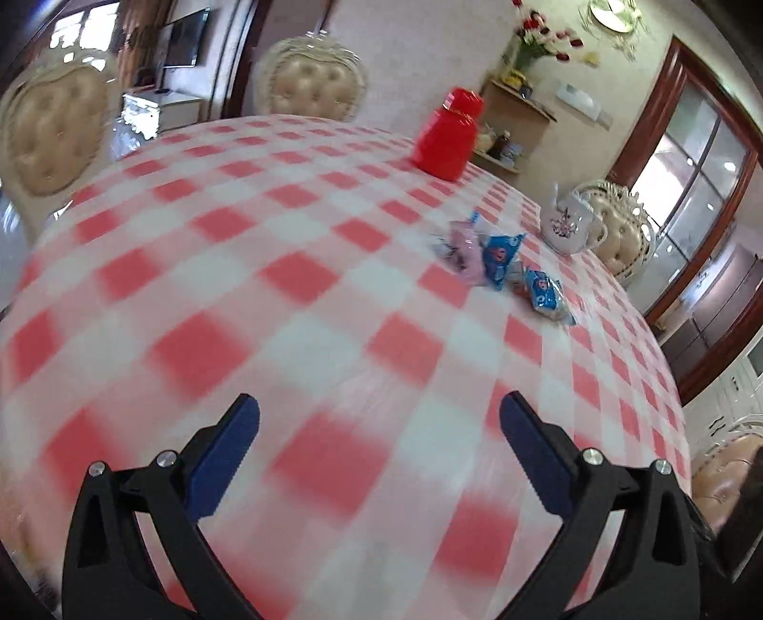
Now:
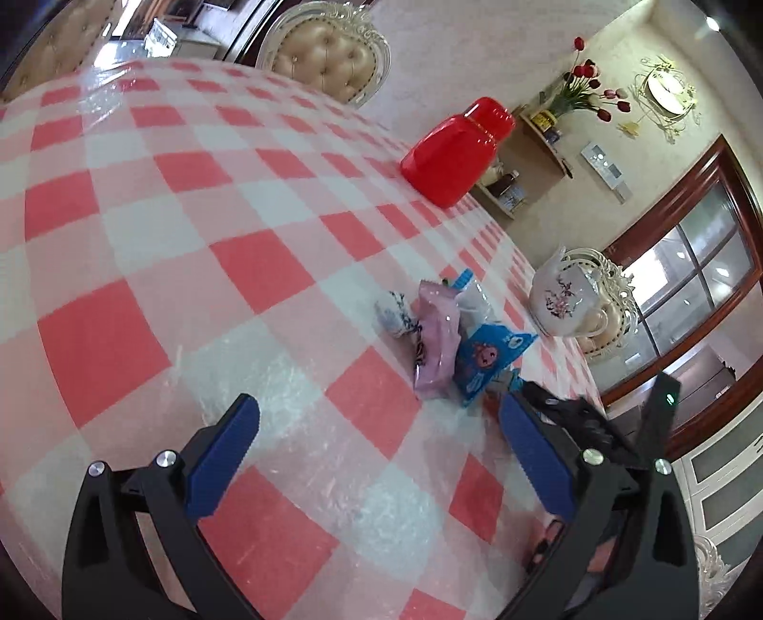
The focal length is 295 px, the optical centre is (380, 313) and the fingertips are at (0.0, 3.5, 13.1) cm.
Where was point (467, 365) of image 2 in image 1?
[490, 263]
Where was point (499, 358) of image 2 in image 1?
[507, 253]
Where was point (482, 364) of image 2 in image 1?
[498, 259]
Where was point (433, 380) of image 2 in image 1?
[474, 275]
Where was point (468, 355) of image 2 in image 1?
[488, 256]
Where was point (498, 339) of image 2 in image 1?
[502, 242]
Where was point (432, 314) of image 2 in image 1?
[461, 239]
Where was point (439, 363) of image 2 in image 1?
[474, 265]
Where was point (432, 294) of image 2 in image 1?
[460, 228]
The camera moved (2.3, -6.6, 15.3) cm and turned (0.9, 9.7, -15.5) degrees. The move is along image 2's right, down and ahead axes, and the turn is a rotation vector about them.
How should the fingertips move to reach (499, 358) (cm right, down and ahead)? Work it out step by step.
In image 1: (507, 253)
Lens distortion: too large to triangulate
Estimated depth ≈ 20.4 cm
Right of the camera ≈ 8.8 cm
Down from the camera ≈ 3.4 cm
From the fingertips = (right, down, depth) - fingertips = (8.8, 3.4, 20.4) - (0.0, 3.5, 13.1) = (8.8, -0.1, 7.3) cm
Between the fingers? no
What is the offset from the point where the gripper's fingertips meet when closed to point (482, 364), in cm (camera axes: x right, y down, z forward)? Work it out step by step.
In image 1: (498, 259)
Lens distortion: too large to triangulate
Estimated depth ≈ 20.9 cm
Right of the camera ≈ 7.6 cm
Down from the camera ≈ 3.8 cm
From the fingertips = (right, down, depth) - fingertips = (7.6, 3.8, 20.9) - (0.0, 3.5, 13.1) = (7.6, 0.3, 7.8) cm
Between the fingers? no
